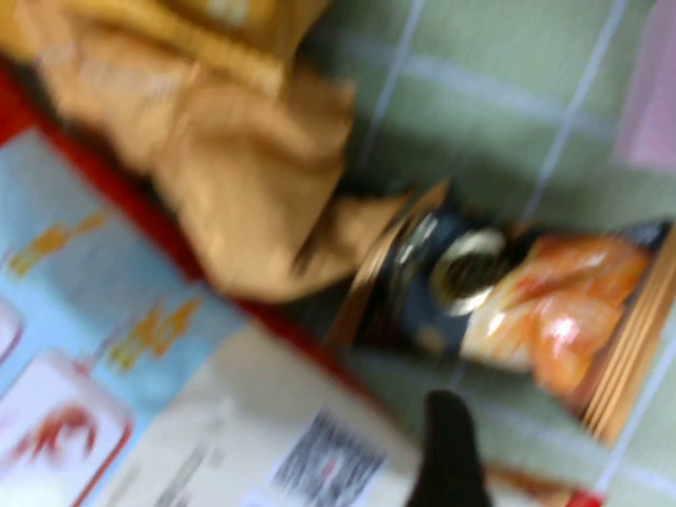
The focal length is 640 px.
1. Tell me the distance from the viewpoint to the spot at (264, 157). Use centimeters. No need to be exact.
16cm or so.
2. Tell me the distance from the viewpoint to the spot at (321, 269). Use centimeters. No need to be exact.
17cm or so.
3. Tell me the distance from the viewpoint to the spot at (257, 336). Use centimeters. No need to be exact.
18cm or so.
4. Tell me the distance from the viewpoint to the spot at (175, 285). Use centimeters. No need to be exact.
18cm or so.
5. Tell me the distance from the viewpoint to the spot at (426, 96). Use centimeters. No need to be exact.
19cm or so.
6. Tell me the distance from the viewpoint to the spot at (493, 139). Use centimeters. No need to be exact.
19cm or so.
